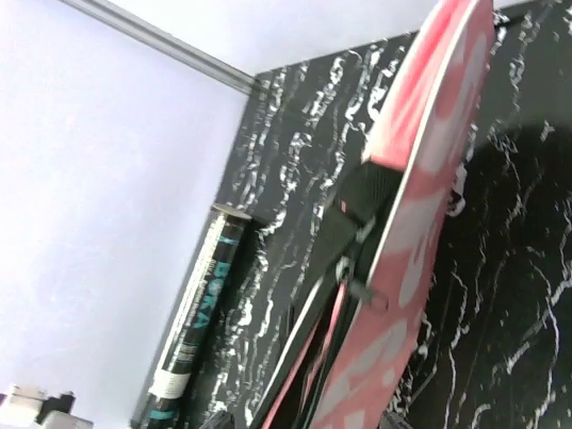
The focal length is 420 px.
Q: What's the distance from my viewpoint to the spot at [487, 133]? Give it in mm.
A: Estimated at 331 millimeters.
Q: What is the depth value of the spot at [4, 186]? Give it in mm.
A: It's 711 millimeters away.
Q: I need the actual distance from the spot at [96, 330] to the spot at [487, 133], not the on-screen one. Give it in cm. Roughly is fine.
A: Just about 80 centimeters.
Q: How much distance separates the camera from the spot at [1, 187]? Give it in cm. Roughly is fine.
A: 71 centimeters, roughly.
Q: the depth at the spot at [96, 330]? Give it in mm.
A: The camera is 846 millimeters from the spot at [96, 330].
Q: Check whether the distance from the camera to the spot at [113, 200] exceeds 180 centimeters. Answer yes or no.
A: No.
